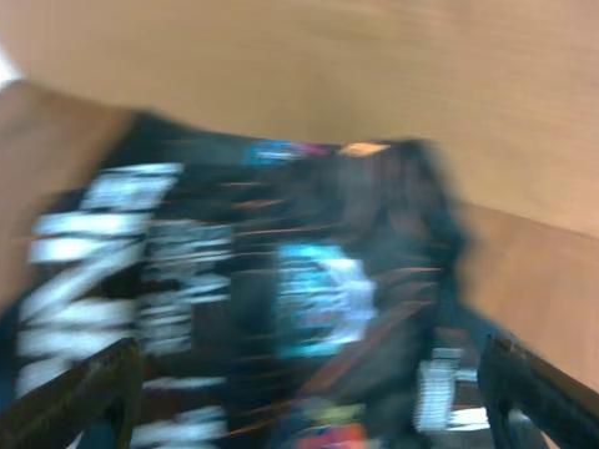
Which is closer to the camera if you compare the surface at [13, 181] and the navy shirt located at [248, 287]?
navy shirt located at [248, 287]
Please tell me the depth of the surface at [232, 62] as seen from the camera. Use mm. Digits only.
331
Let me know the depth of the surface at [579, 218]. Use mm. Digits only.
303
